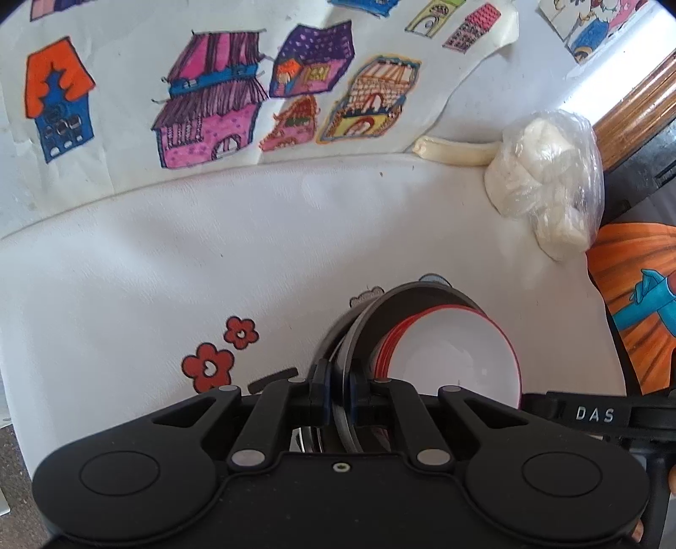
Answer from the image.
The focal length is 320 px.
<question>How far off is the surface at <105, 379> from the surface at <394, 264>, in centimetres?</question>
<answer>23.3</answer>
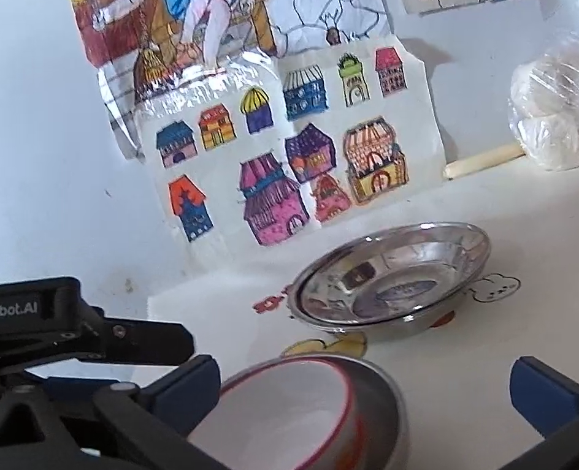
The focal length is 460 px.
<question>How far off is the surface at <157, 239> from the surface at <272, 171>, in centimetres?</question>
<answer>16.9</answer>
